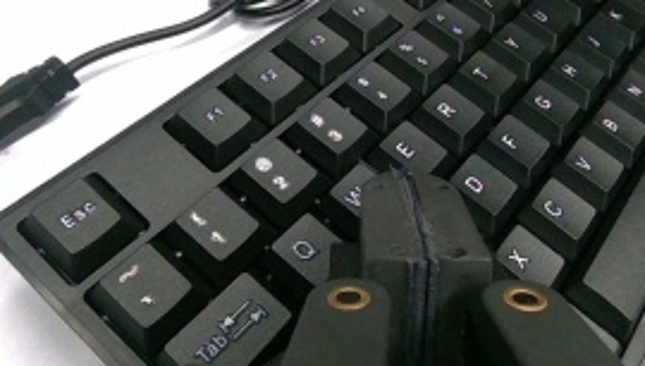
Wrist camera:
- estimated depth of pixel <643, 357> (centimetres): 11.4
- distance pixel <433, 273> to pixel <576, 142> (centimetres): 8.8
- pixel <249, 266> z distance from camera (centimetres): 11.5
